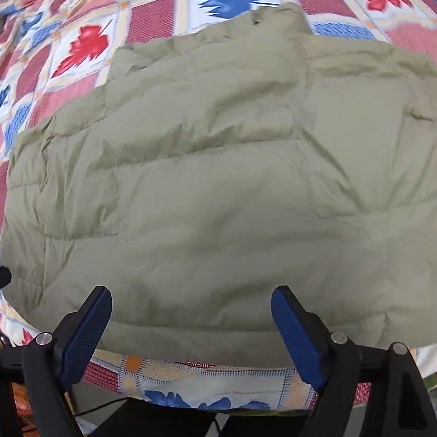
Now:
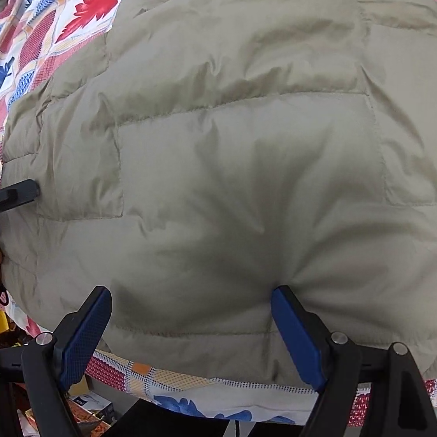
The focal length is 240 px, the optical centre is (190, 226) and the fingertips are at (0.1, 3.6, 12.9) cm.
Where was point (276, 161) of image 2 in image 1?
[230, 193]
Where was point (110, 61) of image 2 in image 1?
[108, 110]
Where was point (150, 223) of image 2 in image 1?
[142, 239]
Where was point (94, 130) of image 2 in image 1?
[99, 169]
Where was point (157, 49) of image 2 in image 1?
[147, 109]
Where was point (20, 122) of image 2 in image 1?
[25, 153]
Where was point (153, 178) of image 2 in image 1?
[144, 206]
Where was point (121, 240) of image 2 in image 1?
[119, 253]
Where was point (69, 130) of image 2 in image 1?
[77, 167]
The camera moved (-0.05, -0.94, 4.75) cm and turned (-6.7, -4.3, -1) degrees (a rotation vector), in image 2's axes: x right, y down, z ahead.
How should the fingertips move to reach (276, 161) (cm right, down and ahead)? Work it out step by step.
In image 1: (230, 193)
Lens distortion: too large to triangulate
Estimated depth ≈ 9.5 cm
Right of the camera ≈ 3.7 cm
Down from the camera ≈ -2.8 cm
Offset = (right, down, depth) − fingertips = (3.7, -2.8, 9.5) − (0.1, 3.6, 12.9) = (3.6, -6.4, -3.4) cm
Between the fingers? no
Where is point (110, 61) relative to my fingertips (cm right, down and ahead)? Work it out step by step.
In image 1: (108, 110)
Lens distortion: too large to triangulate
Estimated depth ≈ 13.7 cm
Right of the camera ≈ -5.9 cm
Down from the camera ≈ -12.1 cm
Offset = (right, down, depth) − fingertips = (-5.9, -12.1, 13.7) − (0.1, 3.6, 12.9) = (-6.0, -15.7, 0.8) cm
Between the fingers? no
